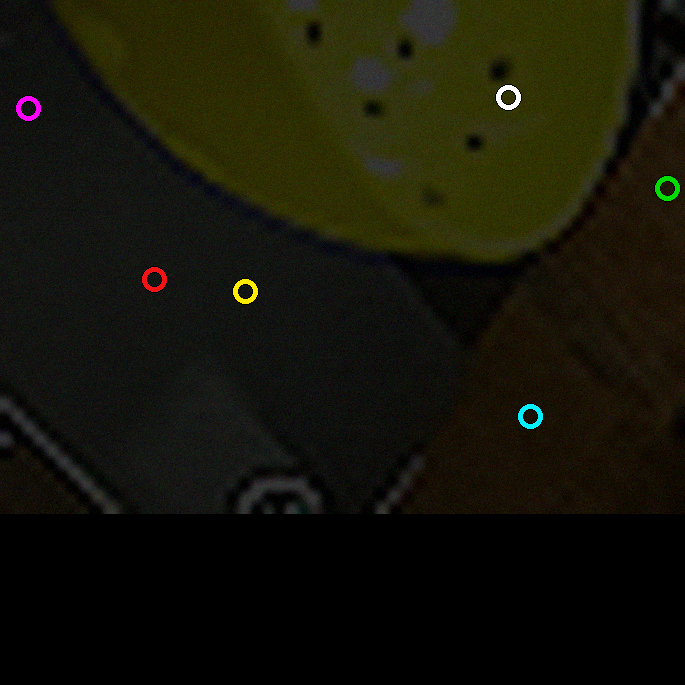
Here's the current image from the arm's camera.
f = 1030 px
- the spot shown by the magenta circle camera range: 500mm.
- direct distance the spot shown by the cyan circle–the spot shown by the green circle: 338mm.
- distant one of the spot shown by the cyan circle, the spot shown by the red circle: The spot shown by the cyan circle.
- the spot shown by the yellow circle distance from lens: 568mm.
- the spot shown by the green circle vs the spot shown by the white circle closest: The spot shown by the white circle.
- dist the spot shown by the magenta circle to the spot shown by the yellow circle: 155mm.
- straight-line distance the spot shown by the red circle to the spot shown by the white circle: 386mm.
